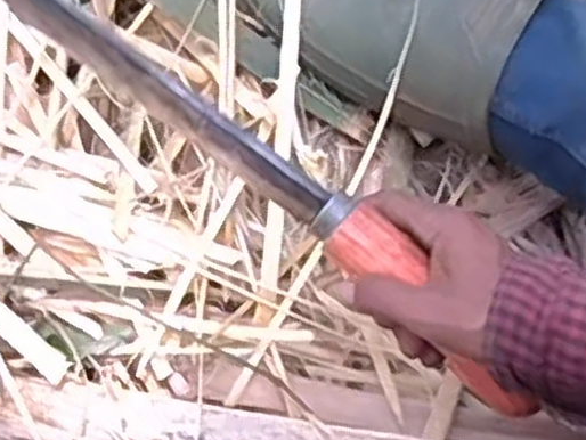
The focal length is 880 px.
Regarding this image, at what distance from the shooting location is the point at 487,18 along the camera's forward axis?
0.534 m

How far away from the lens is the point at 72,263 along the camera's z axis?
0.558m

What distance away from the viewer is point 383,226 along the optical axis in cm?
45.0

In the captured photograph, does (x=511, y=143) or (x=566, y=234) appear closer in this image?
(x=511, y=143)

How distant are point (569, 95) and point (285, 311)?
0.674 feet

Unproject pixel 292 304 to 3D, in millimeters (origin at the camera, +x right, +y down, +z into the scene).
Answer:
(-1, 53, 554)

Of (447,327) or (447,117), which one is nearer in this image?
(447,327)

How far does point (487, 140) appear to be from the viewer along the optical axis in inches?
21.62

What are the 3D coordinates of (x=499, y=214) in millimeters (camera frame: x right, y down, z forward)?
(139, -3, 612)

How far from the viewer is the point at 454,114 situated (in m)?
0.552

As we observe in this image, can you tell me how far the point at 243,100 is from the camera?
593 millimetres

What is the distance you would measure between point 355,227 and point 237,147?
7.5 centimetres

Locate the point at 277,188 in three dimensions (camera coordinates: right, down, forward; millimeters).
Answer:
(-8, -17, 467)

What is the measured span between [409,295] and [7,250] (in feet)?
0.851

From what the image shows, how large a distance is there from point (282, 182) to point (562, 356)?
0.159m

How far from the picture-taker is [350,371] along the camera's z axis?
56.6cm

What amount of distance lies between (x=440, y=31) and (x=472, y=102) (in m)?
0.048

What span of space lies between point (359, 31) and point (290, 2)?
0.067 metres

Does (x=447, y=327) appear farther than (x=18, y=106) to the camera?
No

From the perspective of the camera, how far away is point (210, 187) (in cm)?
58.9

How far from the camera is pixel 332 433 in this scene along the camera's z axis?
47.9 cm

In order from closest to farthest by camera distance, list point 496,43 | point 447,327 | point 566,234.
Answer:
1. point 447,327
2. point 496,43
3. point 566,234

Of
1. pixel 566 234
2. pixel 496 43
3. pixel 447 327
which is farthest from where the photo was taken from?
pixel 566 234
